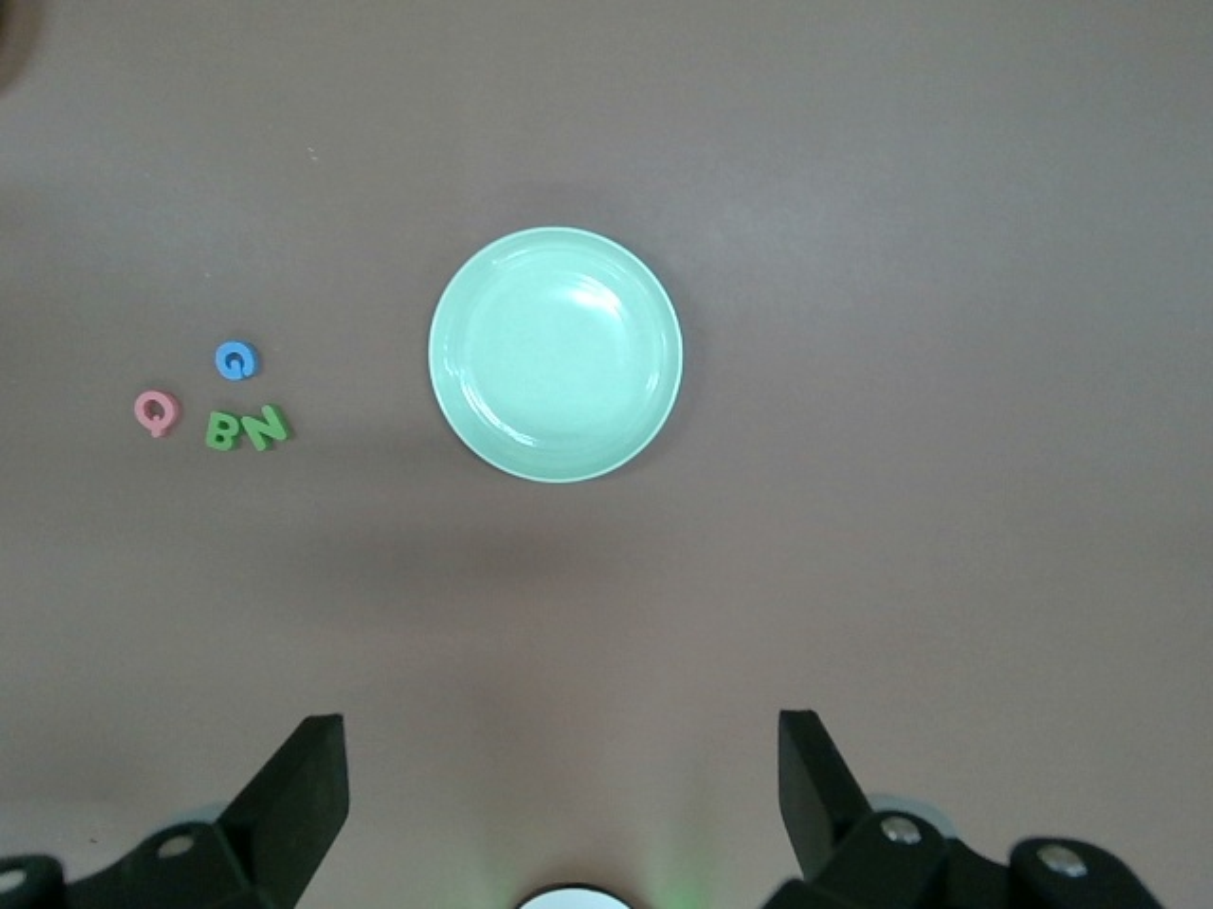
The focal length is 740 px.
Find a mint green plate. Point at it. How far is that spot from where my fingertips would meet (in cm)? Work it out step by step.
Where the fingertips would meet: pixel (562, 724), depth ≈ 16.4 cm
Mint green plate: pixel (554, 332), depth ≈ 59.0 cm
Forward = object depth - fingertip depth = 59.0 - 16.4 = 42.6 cm
Right of the fingertips ≈ -3.5 cm
Down from the fingertips ≈ -16.0 cm
Distance = sqrt(forward^2 + right^2 + down^2) = sqrt(42.6^2 + (-3.5)^2 + (-16.0)^2) = 45.6 cm
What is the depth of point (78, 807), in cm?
67.9
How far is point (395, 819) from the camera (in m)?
0.676
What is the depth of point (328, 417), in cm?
60.9
